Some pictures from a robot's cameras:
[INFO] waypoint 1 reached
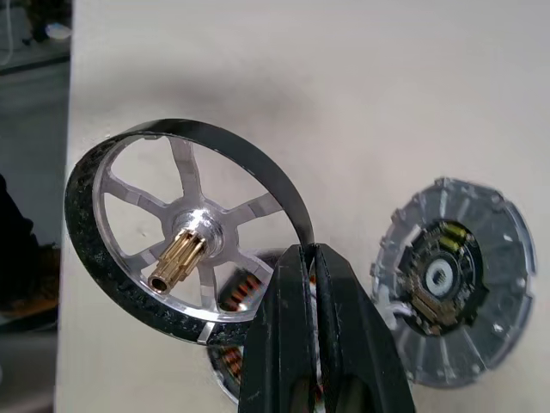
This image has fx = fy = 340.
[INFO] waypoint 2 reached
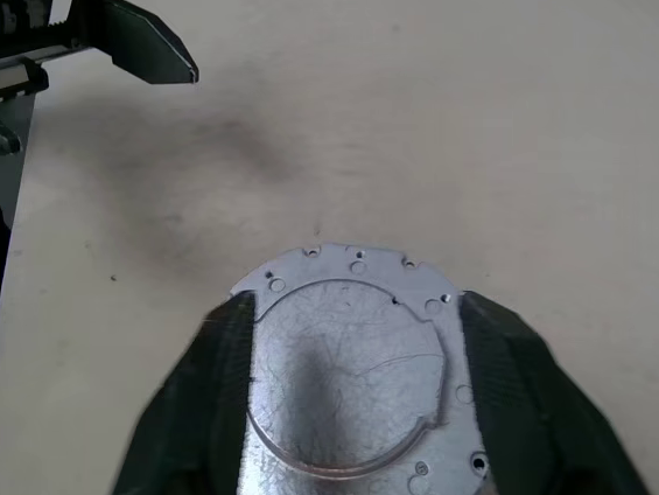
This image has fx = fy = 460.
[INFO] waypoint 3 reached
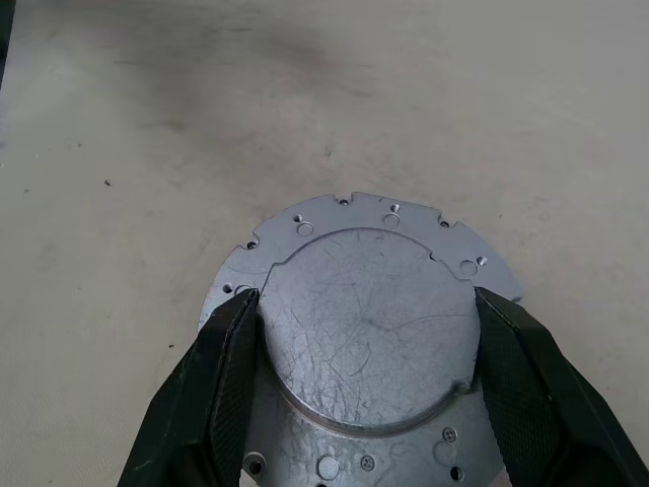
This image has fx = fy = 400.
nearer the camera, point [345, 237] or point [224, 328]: point [224, 328]
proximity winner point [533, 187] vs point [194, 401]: point [194, 401]
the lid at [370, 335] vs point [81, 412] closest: lid at [370, 335]
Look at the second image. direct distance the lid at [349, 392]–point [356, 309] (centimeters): 2
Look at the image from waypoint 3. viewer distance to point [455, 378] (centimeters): 9
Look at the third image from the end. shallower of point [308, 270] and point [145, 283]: point [308, 270]
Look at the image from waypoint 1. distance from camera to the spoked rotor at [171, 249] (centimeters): 10
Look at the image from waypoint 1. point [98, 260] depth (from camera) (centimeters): 12
